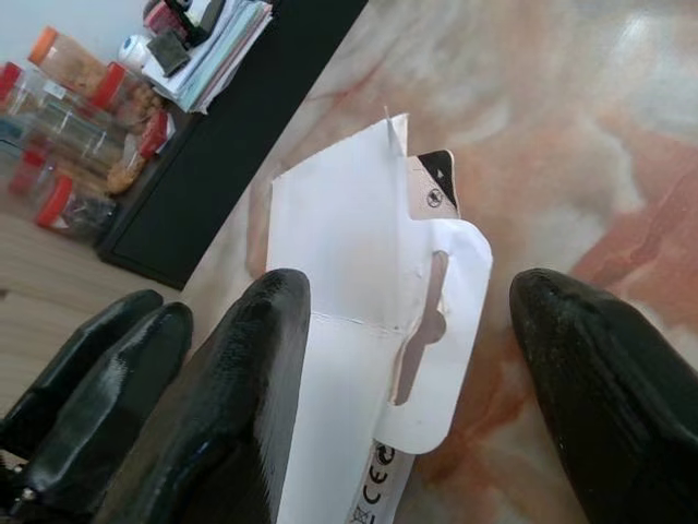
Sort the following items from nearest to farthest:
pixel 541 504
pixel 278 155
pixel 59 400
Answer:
pixel 541 504 < pixel 59 400 < pixel 278 155

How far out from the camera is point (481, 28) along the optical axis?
0.523ft

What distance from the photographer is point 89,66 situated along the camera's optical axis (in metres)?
0.874

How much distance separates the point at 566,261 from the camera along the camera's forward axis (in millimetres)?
102

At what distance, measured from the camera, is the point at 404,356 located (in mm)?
109

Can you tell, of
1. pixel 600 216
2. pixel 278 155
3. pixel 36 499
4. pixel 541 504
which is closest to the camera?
pixel 541 504

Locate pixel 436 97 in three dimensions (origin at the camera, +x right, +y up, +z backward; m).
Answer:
(0.033, 0.056, -0.158)

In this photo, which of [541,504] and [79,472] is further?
[79,472]

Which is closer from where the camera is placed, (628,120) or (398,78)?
(628,120)

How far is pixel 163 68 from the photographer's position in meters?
0.801

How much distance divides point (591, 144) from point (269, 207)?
13.5 cm

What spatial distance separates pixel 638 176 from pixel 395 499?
0.093 m

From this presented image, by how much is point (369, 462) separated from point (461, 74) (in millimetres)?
129

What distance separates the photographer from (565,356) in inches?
2.99

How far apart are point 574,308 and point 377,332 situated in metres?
0.052

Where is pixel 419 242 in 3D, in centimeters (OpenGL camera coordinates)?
(1.9, 0.3, -11.5)

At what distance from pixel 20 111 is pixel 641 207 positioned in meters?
0.949

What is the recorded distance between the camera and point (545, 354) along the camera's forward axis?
83 mm

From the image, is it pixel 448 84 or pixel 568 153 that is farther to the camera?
pixel 448 84

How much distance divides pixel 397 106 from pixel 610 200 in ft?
0.301

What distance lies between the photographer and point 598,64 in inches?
4.77

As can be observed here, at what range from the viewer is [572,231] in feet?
0.343

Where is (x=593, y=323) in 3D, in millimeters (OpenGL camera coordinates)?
(40, -11, -69)
